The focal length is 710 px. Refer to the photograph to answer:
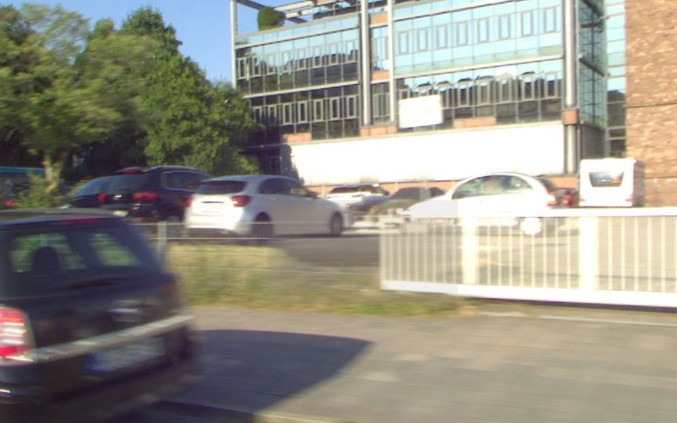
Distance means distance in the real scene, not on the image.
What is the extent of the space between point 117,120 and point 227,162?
3681 cm

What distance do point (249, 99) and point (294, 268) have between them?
150 ft

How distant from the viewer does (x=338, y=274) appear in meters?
10.7

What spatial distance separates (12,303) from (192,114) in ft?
143

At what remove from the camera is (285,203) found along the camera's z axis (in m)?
15.0

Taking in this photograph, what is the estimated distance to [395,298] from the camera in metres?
8.40

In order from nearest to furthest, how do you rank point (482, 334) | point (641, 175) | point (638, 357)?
1. point (638, 357)
2. point (482, 334)
3. point (641, 175)

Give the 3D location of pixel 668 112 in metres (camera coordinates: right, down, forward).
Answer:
(18.51, -5.31, 40.71)

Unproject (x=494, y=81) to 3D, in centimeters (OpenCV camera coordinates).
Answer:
(982, -789, 4560)

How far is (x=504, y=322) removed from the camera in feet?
25.1

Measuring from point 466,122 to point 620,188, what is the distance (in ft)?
51.6

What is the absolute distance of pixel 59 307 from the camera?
3707mm

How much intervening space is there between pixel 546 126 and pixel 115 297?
42.5 meters

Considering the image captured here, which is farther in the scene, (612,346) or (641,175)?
(641,175)

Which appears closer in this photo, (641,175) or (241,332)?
(241,332)

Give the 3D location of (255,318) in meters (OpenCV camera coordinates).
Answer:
(-1.04, 1.26, 8.73)

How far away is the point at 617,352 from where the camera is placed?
6.24 meters

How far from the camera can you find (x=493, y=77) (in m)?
45.4

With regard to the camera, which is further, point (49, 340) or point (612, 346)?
point (612, 346)

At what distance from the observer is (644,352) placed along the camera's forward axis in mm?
6239

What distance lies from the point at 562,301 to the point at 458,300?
1.17m

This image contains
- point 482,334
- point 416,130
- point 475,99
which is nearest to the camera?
point 482,334

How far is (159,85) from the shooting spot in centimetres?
4882
